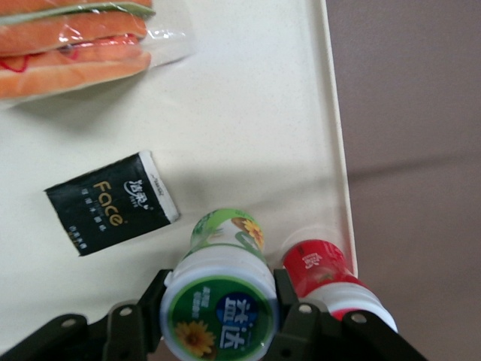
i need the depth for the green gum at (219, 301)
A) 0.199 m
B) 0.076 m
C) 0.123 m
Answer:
C) 0.123 m
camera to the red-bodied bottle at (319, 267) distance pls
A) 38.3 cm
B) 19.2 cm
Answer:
B) 19.2 cm
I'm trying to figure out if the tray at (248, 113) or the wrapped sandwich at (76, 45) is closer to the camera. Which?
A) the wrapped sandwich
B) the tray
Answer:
A) the wrapped sandwich
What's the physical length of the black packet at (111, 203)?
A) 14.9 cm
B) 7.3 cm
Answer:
B) 7.3 cm
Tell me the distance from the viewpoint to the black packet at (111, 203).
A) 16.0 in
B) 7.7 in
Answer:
B) 7.7 in
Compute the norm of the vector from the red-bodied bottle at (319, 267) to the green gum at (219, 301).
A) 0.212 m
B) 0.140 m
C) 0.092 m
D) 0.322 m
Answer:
C) 0.092 m
